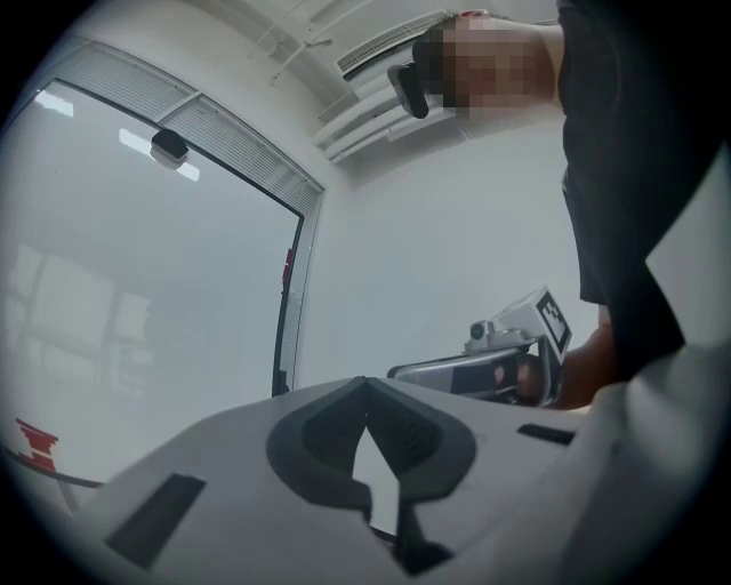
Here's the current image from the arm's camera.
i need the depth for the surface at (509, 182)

Close to 782 millimeters.

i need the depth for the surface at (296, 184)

Close to 1030 millimeters.

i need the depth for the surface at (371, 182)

Close to 1394 millimeters.

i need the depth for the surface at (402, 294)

Close to 936 millimeters.

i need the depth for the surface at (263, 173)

Close to 824 millimeters.

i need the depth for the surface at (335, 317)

Close to 1092 millimeters.

